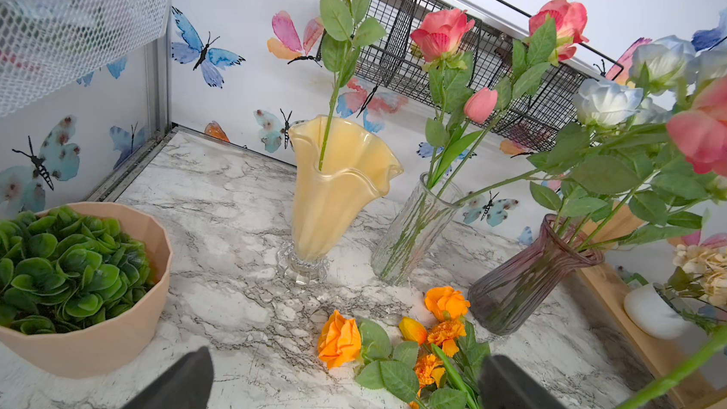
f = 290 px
Loading items starting from the right side of the image, is the pink rose near (445, 25) loaded after or before the yellow ruffled vase?
=> Before
Turning the camera which way, left or right, would succeed in moving the tan pot near (87, 353) toward the centre of the frame?
=> Left
Using the usual image convention with the origin at the top-left corner, which has a smaller row index: the yellow ruffled vase or the pink rose near (445, 25)?
=> The pink rose
Which direction word would mislead someone about where the yellow ruffled vase is relative to the pink rose near (445, 25), right or left?
=> Right
